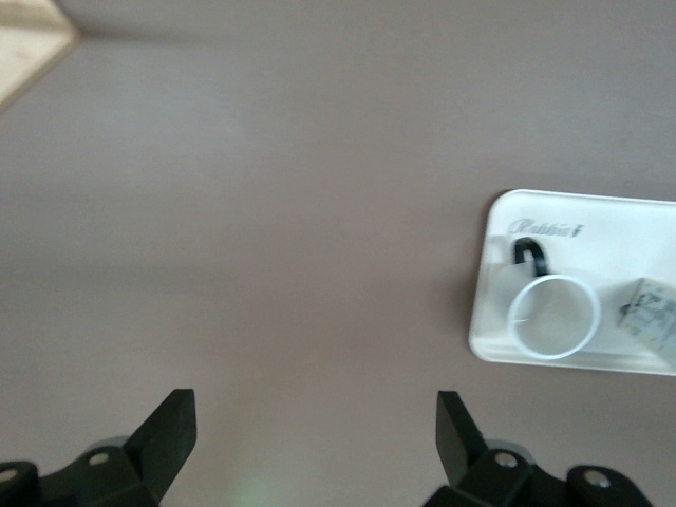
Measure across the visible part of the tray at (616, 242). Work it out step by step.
True size ≈ 22.1 cm
Edges: (571, 366), (585, 196)
Size in the image = √((585 - 571)² + (366 - 196)²) = 171 px
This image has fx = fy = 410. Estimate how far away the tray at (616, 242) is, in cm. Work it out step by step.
Depth = focal length × true size / size in the image = 410 × 22.1 / 171 = 53.0 cm
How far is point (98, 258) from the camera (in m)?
0.516
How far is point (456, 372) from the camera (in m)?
0.540
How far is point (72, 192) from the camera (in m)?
0.498
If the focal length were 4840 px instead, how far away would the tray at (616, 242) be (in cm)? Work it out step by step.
Depth = focal length × true size / size in the image = 4840 × 22.1 / 171 = 625.5 cm
